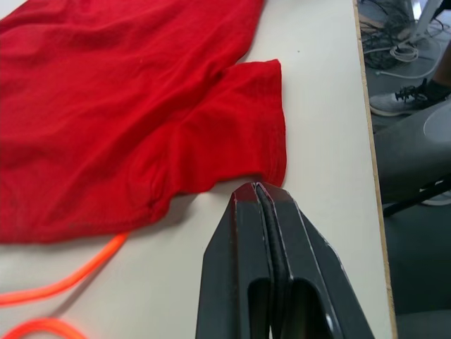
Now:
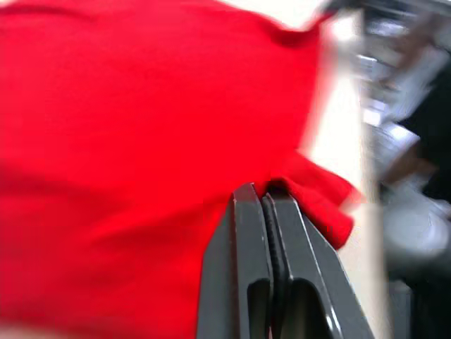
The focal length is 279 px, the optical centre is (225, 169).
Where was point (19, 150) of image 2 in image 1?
[53, 167]
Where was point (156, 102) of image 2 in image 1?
[150, 90]
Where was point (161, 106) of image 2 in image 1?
[156, 92]
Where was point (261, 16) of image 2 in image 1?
out of view
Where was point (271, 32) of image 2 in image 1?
out of view
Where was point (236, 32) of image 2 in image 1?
out of view
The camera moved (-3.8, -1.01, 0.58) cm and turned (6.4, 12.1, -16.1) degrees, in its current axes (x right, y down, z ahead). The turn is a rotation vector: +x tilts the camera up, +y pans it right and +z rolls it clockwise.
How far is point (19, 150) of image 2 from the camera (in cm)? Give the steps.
Match in image 1: (53, 167)
Lens distortion: small
Without the rotation = (53, 167) rotated by (-6.4, -12.1, 16.1) degrees = (-36, 135)
Disparity in x = -36 − 19 = -55 px
Pixels from centre = -36 − 225 = -261 px
Depth = (focal length × move right − pixels from centre × move ahead) / disparity = (279 × (-3.8) − (-261) × 0.58) / (-55) = (-1060.2 − (-151.38)) / (-55) = -908.82 / (-55) = 16.5 cm
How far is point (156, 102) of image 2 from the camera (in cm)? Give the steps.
Match in image 1: (150, 90)
Lens distortion: small
Without the rotation = (150, 90) rotated by (-6.4, -12.1, 16.1) degrees = (109, 91)
Disparity in x = 109 − 156 = -47 px
Pixels from centre = 109 − 225 = -116 px
Depth = (focal length × move right − pixels from centre × move ahead) / disparity = (279 × (-3.8) − (-116) × 0.58) / (-47) = (-1060.2 − (-67.28)) / (-47) = -992.92 / (-47) = 21.1 cm
